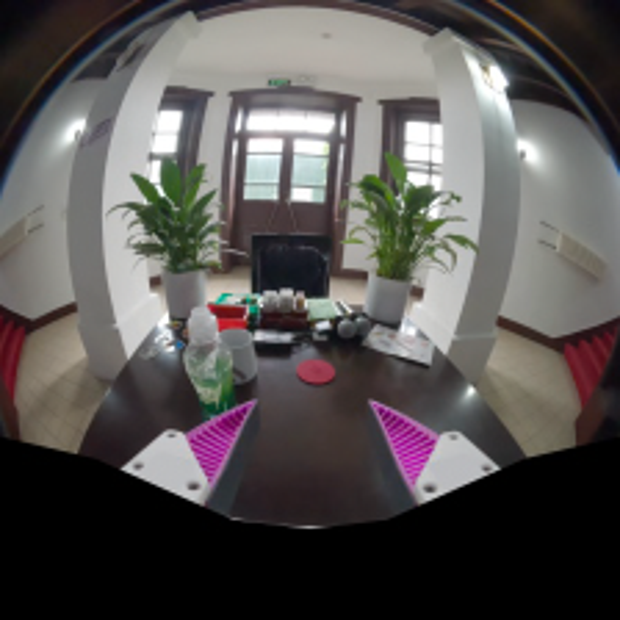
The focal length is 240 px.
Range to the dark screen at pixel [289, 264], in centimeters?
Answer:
Approximately 119 cm.
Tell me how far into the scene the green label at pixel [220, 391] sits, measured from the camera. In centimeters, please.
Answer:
It's roughly 31 cm from the lens.
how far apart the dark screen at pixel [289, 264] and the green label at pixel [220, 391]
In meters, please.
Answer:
0.95 m
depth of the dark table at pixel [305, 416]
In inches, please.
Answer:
Maybe 17 in.
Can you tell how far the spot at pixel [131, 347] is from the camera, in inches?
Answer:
48 in, roughly.
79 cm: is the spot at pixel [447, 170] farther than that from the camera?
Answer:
yes
